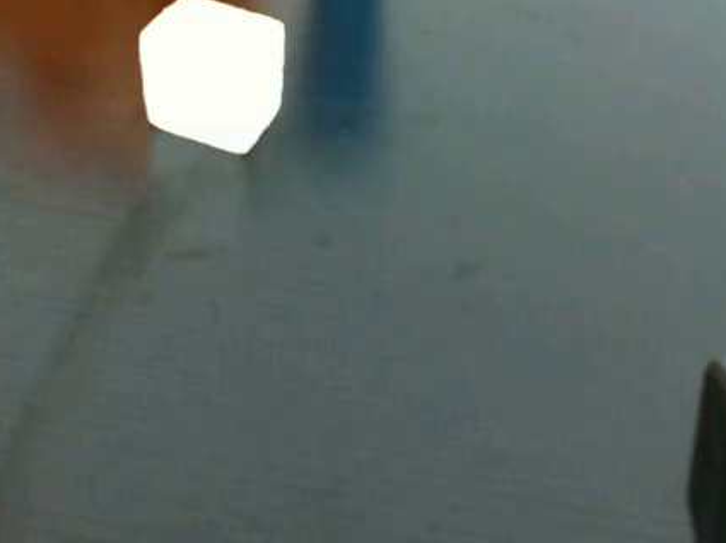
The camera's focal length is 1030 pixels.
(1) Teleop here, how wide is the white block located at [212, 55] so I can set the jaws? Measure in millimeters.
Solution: Probably around 47 mm.
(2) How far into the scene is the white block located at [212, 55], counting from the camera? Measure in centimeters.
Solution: The camera is 31.7 cm from the white block located at [212, 55].
